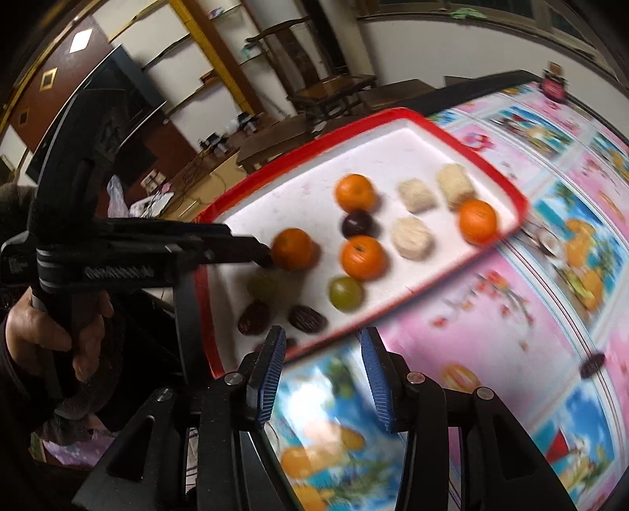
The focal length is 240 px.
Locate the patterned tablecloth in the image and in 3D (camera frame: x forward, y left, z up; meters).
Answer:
(511, 334), at (0.132, -0.139, -0.047)

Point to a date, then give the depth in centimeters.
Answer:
(308, 318), 17.8 centimeters

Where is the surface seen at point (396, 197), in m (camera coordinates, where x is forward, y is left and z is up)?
(0.215, -0.072, 0.069)

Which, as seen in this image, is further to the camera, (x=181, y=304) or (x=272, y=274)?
(x=181, y=304)

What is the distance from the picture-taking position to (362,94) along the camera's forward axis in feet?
3.229

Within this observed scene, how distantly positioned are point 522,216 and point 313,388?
0.214 metres

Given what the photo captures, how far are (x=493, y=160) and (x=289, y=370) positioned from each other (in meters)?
0.304

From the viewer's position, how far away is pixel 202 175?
141.9cm

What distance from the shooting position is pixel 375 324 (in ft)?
0.574

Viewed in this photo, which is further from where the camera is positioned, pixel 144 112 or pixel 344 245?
pixel 144 112

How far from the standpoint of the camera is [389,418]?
65 mm

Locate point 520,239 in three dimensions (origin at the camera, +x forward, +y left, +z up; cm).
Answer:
(15.9, -17.6, 2.7)

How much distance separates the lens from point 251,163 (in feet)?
3.342

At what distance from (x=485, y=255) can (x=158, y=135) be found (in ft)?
6.890

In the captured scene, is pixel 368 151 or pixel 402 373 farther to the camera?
pixel 368 151

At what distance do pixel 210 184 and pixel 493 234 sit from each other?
1.680 meters

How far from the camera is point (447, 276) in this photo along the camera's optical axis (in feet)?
0.563

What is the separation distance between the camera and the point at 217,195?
60.58 inches

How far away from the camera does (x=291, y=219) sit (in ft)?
0.808
